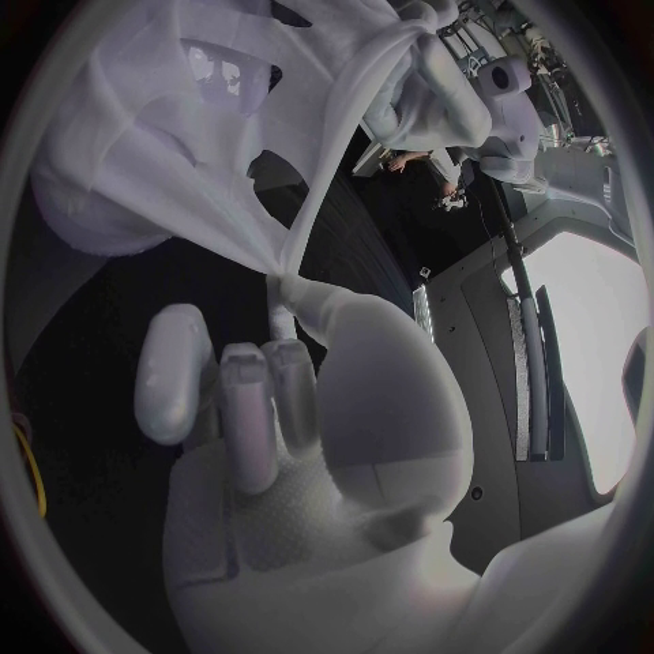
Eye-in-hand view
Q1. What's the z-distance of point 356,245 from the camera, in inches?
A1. around 62 in

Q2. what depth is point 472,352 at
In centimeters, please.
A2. around 153 cm

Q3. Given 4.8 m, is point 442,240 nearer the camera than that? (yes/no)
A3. yes

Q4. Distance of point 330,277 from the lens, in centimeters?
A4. around 111 cm

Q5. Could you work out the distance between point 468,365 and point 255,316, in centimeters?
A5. around 190 cm

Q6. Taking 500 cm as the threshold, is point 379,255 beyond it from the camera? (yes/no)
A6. no

